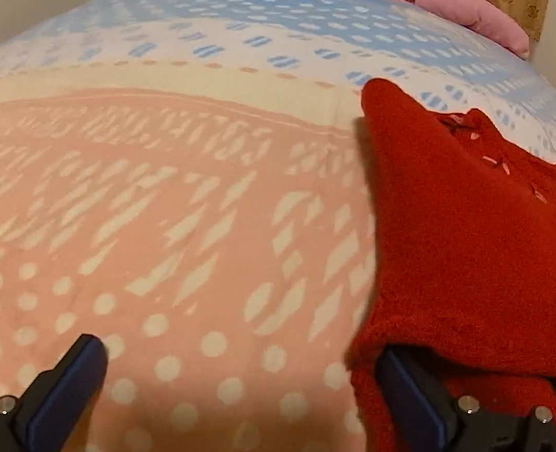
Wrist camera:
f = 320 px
Between the spot at pixel (245,229) and the spot at pixel (429,305), the object deeper in the scene is the spot at pixel (245,229).
Between the spot at pixel (183,43) and the spot at pixel (37,312), the object deeper in the scene is the spot at pixel (183,43).
Between the spot at pixel (488,280) and the spot at pixel (0,134), the object deeper in the scene is the spot at pixel (0,134).
From where the picture was taken, the spot at pixel (294,418) is about 9.2 cm away.
The distance from the spot at pixel (183,43) to the spot at pixel (294,418) is 34.3 cm.
Between the spot at pixel (0,134) and the spot at pixel (429,305), the distance is 31.2 cm.
